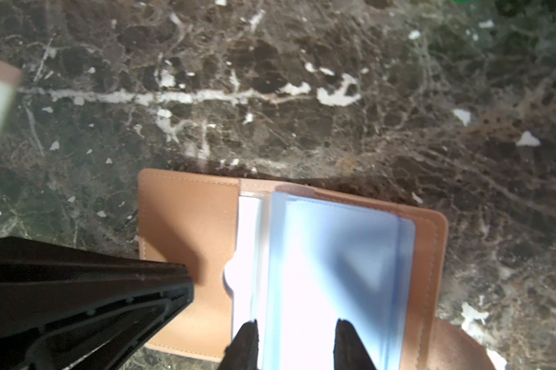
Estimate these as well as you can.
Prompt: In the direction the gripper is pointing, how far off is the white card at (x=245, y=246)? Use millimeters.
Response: 60 millimeters

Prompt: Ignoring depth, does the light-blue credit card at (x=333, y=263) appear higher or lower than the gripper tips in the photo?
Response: higher

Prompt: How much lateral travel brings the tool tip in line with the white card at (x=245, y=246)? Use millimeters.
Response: left: 28 millimeters

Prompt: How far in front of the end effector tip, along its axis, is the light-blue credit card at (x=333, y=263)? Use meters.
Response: 0.045 meters

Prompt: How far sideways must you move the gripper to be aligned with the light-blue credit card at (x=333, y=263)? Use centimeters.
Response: right: 2.0 centimeters

